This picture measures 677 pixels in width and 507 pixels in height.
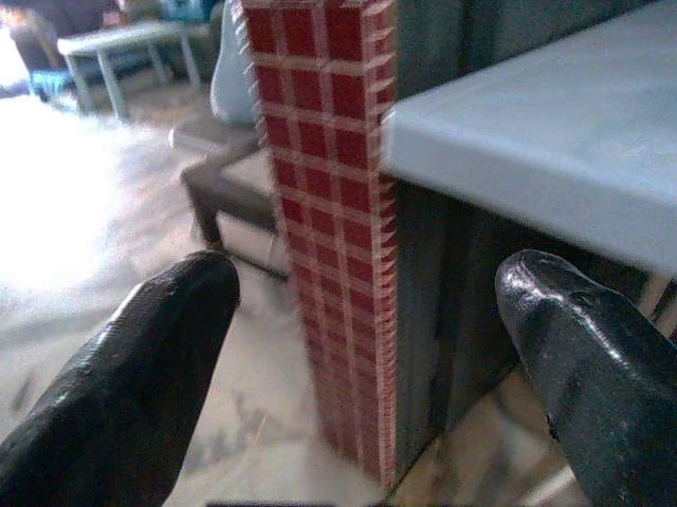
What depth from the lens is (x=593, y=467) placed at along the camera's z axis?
6.7 centimetres

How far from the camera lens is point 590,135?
10.11 inches

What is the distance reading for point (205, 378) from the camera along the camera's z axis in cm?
8.5

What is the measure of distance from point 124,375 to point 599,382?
7.0cm

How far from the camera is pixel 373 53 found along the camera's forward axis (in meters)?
0.33

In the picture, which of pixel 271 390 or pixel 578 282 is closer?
pixel 578 282

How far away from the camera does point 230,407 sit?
928mm

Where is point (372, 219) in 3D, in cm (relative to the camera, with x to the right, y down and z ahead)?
(3.0, -3.3, 42.1)

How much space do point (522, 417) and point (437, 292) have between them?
18.57 inches

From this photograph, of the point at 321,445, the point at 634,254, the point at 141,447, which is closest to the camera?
the point at 141,447

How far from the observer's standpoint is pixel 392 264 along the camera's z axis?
45.7 cm

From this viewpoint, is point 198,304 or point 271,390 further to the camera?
point 271,390

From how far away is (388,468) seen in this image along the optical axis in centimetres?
75.3

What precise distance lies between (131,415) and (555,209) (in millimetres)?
247

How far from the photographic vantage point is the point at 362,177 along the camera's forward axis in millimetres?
401

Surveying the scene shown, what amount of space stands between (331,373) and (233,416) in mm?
364

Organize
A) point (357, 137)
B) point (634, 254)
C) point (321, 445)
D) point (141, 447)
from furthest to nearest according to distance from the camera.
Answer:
1. point (321, 445)
2. point (357, 137)
3. point (634, 254)
4. point (141, 447)

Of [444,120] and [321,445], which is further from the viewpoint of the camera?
[321,445]

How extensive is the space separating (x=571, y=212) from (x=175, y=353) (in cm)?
23.6

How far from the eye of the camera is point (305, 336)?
653mm

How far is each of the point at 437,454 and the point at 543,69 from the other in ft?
2.37

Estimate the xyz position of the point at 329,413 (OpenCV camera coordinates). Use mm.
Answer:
(-22, 287, 770)

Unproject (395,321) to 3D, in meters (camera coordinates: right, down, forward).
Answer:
(0.064, 0.082, 0.518)
